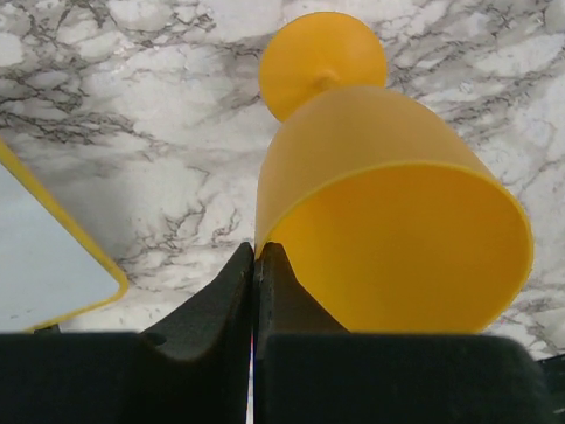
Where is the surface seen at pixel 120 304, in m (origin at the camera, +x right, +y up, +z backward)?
(-0.126, -0.072, -0.359)

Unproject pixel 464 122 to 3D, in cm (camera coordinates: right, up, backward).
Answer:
(14.2, 7.0, -35.5)

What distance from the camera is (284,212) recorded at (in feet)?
0.386

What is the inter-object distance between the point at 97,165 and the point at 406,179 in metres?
0.230

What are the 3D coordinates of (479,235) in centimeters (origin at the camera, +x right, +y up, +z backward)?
(6.5, -0.8, -15.2)

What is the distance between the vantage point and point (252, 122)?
0.329m

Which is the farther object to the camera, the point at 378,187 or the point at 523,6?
the point at 523,6

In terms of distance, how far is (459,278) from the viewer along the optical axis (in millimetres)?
159

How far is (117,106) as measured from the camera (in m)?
0.311

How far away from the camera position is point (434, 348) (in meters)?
0.033

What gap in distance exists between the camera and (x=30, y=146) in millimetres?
311

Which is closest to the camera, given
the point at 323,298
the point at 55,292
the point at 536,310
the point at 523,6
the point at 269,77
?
the point at 323,298

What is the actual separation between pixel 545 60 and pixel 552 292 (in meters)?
0.210

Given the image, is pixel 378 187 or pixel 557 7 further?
pixel 557 7

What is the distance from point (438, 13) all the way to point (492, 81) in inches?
2.70

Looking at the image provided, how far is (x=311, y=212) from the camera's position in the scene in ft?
0.620

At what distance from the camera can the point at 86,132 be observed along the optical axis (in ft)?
1.030

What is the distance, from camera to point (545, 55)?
0.348 meters

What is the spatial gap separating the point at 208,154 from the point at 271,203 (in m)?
0.214

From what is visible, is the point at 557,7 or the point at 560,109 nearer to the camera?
the point at 557,7

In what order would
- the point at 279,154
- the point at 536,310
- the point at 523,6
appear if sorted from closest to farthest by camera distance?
the point at 279,154 → the point at 523,6 → the point at 536,310

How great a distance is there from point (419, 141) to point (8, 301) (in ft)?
0.934

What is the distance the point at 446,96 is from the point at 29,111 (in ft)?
0.983
